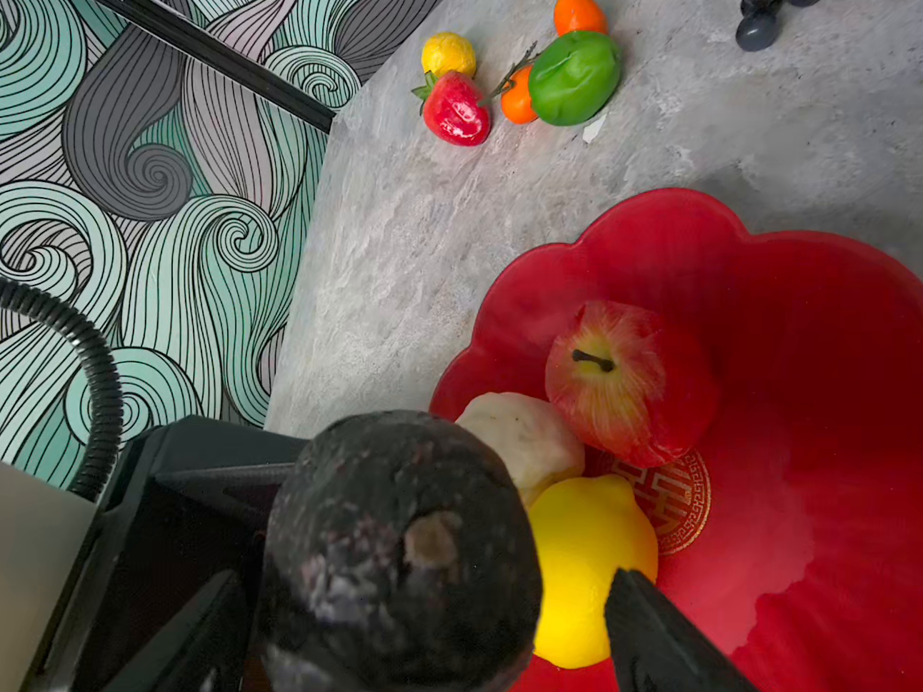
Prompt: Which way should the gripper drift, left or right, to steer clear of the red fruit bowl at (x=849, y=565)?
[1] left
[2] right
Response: [1]

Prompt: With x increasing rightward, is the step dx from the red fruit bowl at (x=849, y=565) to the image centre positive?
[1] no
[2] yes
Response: [1]

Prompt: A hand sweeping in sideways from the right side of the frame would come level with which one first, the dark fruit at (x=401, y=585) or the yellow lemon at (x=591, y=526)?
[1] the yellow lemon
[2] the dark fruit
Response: [1]

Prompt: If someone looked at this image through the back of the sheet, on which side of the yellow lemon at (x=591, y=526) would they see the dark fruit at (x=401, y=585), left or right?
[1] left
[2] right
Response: [2]

